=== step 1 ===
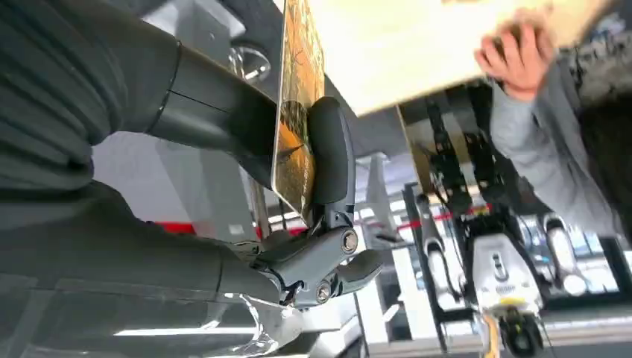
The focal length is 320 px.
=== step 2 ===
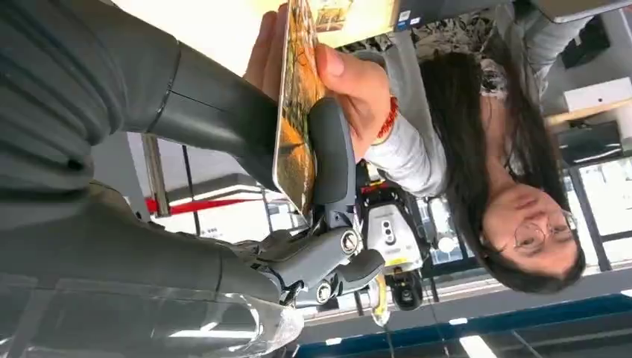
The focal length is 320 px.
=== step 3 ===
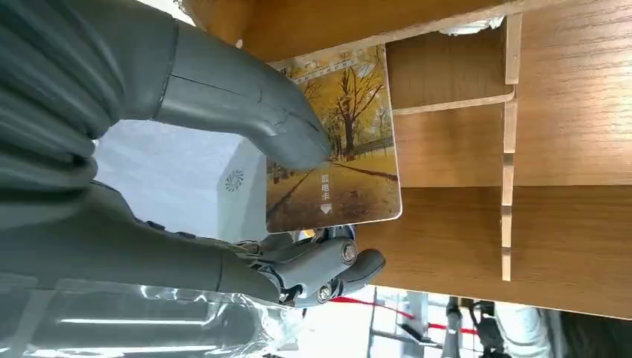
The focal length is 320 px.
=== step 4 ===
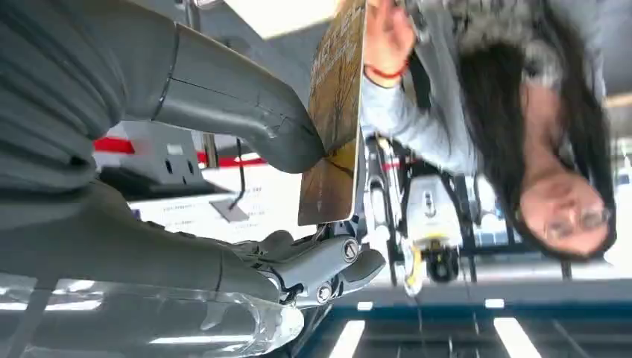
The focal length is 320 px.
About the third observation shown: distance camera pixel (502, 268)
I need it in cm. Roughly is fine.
15

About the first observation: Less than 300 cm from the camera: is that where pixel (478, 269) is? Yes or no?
Yes

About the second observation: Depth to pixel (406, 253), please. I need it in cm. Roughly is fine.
178

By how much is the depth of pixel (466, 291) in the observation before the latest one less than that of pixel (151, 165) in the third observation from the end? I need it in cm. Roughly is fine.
122

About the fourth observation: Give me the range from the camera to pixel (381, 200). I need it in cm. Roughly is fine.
193

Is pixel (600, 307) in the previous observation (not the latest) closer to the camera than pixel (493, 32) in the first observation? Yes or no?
Yes

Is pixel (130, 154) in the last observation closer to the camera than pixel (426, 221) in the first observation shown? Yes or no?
Yes

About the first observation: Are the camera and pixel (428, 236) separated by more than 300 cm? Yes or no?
No

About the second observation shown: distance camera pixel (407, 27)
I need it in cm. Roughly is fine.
58

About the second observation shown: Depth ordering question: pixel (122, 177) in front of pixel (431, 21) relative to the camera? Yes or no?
No

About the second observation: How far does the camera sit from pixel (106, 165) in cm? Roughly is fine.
103

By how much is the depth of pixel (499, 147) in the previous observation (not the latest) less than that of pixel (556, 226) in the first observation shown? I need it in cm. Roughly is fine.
137

